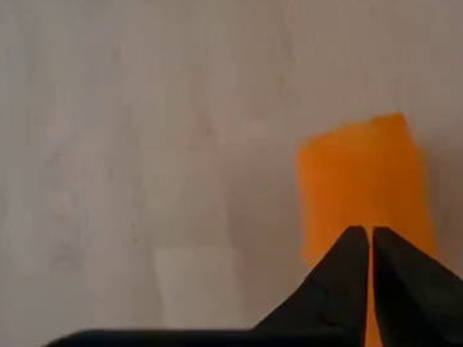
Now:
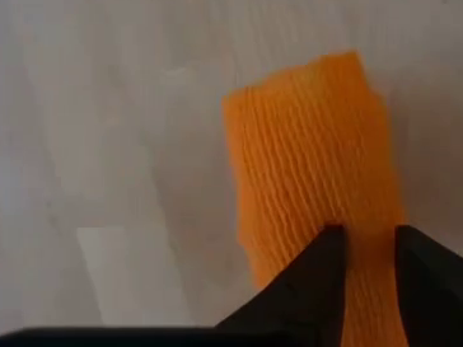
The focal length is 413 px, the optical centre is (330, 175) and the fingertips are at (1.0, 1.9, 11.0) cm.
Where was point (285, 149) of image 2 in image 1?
[344, 187]
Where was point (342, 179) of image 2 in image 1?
[389, 214]
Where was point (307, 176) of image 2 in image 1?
[361, 210]
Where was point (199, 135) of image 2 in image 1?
[269, 175]
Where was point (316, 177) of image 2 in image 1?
[368, 211]
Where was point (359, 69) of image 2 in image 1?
[404, 126]
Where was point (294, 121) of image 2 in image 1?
[351, 164]
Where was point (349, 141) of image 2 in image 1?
[394, 183]
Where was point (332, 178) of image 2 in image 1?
[381, 213]
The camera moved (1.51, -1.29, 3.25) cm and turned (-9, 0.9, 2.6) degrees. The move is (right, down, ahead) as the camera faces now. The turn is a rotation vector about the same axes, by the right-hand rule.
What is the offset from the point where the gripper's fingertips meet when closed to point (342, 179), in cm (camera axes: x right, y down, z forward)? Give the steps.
Match in image 1: (389, 214)
Lens distortion: small
Corrected for the turn = (389, 214) rotated by (9, -0.9, -2.6) degrees = (383, 146)
Shift in x = 383 − 342 = 41 px
Pixels from centre = 383 − 330 = 53 px
Depth = (focal length × move right − pixels from centre × move ahead) / shift = (413 × 1.51 − 53 × 3.25) / 41 = (623.63 − 172.25) / 41 = 451.38 / 41 = 11.0 cm
Right of the camera = (x − centre x) × depth / focal length = (342 − 330) × 11.0 / 413 = 0.3 cm
Down from the camera = (y − centre y) × depth / focal length = (179 − 175) × 11.0 / 413 = 0.1 cm
Offset = (right, down, depth) − fingertips = (0.3, 0.1, 11.0) − (1.0, 1.9, 11.0) = (-0.7, -1.8, 0.0) cm
Is that point where the fingertips would close? maybe
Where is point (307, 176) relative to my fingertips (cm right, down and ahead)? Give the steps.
Match in image 1: (361, 210)
Lens distortion: small
Corrected for the turn = (361, 210) rotated by (9, -0.9, -2.6) degrees = (355, 144)
Shift in x = 355 − 307 = 48 px
Pixels from centre = 355 − 330 = 25 px
Depth = (focal length × move right − pixels from centre × move ahead) / shift = (413 × 1.51 − 25 × 3.25) / 48 = (623.63 − 81.25) / 48 = 542.38 / 48 = 11.3 cm
Right of the camera = (x − centre x) × depth / focal length = (307 − 330) × 11.3 / 413 = -0.6 cm
Down from the camera = (y − centre y) × depth / focal length = (176 − 175) × 11.3 / 413 = 0.0 cm
Offset = (right, down, depth) − fingertips = (-0.6, 0.0, 11.3) − (1.0, 1.9, 11.0) = (-1.6, -1.9, 0.3) cm
Is that point where the fingertips would close? maybe
